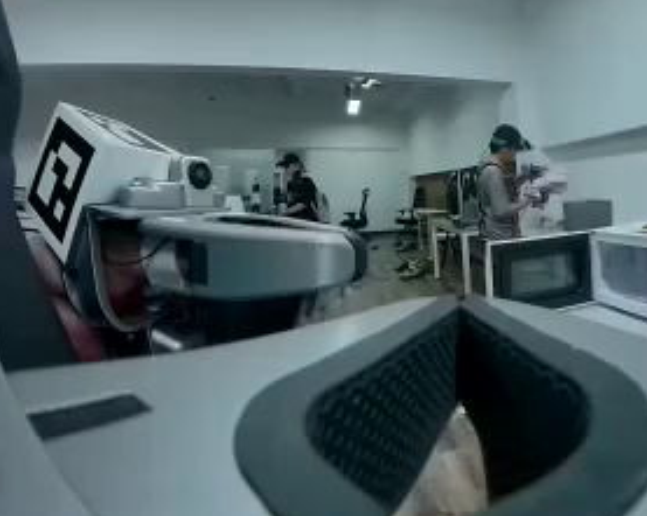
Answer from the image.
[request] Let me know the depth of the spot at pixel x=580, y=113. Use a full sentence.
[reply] The spot at pixel x=580, y=113 is at a depth of 201 cm.
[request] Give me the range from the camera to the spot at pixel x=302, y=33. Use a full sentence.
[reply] The photo places the spot at pixel x=302, y=33 at a depth of 263 cm.
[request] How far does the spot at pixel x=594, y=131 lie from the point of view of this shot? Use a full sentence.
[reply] The distance between the lens and the spot at pixel x=594, y=131 is 190 cm.
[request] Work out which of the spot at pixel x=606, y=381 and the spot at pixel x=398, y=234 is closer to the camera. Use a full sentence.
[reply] Of the two, the spot at pixel x=606, y=381 and the spot at pixel x=398, y=234, the one nearest the camera is the spot at pixel x=606, y=381.
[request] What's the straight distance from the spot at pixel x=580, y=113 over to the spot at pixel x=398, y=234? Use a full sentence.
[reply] The estimated distance from the spot at pixel x=398, y=234 to the spot at pixel x=580, y=113 is 393 cm.
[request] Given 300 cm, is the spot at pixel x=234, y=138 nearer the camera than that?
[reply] No
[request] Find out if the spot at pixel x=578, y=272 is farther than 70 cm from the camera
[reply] Yes
